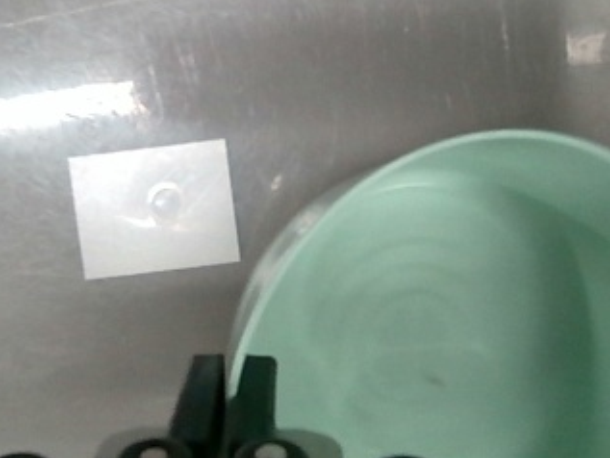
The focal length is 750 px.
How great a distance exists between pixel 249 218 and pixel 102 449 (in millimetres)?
80

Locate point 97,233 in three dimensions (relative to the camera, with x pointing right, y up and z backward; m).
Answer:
(-0.059, -0.001, -0.209)

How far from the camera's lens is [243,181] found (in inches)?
8.21

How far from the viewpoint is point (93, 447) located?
221 millimetres

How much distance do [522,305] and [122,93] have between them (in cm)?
12.5

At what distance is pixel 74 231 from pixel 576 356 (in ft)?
0.465

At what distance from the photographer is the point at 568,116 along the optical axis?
210 millimetres

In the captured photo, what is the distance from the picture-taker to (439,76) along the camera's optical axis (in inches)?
8.10

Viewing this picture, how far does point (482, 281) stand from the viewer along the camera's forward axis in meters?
0.212

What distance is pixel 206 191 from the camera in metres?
0.208

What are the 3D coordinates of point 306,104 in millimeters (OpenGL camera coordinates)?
(0, 35, -205)

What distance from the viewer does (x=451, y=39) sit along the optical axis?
0.669 feet

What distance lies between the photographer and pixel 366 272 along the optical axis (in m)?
0.209

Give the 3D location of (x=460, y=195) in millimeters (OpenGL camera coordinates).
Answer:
(42, 10, -205)

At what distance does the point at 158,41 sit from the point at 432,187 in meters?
0.085

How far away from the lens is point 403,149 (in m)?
0.209

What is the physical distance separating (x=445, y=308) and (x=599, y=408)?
0.151ft

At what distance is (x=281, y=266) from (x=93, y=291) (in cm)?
6.6
